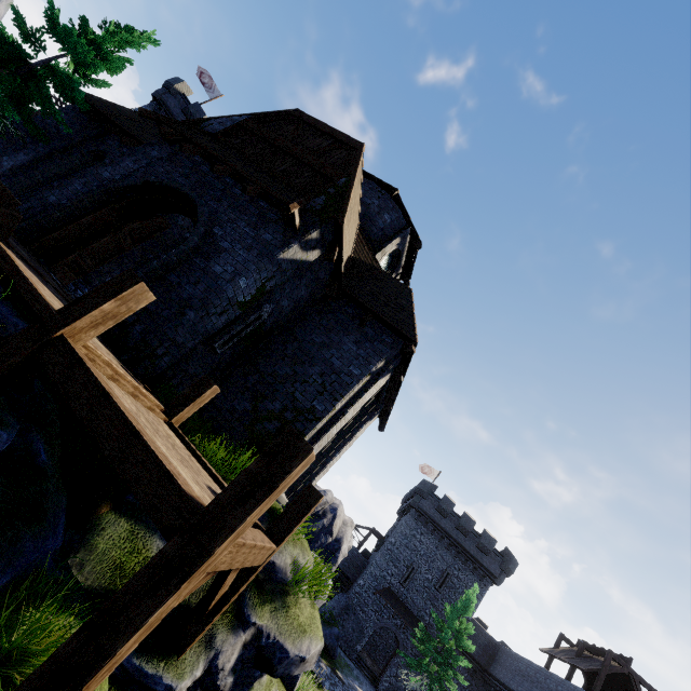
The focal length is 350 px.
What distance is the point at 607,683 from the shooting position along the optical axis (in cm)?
2509

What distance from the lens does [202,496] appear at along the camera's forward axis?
4.09m

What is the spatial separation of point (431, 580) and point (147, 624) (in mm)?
39504

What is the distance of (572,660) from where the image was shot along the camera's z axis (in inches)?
995

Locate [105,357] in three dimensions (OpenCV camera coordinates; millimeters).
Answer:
(-3278, 169, 4715)

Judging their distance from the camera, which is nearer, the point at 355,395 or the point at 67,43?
the point at 355,395

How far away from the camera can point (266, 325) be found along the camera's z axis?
10023 millimetres

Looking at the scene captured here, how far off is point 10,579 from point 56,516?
75 cm

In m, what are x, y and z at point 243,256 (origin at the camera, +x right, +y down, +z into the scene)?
(-2.40, -2.10, 8.14)

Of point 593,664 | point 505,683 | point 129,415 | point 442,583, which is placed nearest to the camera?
point 129,415

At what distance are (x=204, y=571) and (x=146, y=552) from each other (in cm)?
301

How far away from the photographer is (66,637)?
308cm

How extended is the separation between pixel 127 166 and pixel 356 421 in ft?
35.7

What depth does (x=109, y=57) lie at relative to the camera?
14.4 meters

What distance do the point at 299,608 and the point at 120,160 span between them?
40.5ft

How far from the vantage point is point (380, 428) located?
1575 cm

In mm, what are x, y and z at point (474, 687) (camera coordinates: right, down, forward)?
(12113, 32083, 32438)

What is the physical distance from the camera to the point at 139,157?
33.1 ft

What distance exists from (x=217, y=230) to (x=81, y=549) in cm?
691

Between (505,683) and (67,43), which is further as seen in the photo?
(505,683)

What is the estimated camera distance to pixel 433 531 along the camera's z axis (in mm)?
36500

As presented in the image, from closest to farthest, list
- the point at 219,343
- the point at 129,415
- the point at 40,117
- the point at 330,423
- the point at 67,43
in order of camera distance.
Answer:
the point at 129,415 → the point at 219,343 → the point at 330,423 → the point at 67,43 → the point at 40,117

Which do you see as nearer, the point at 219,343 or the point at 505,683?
the point at 219,343
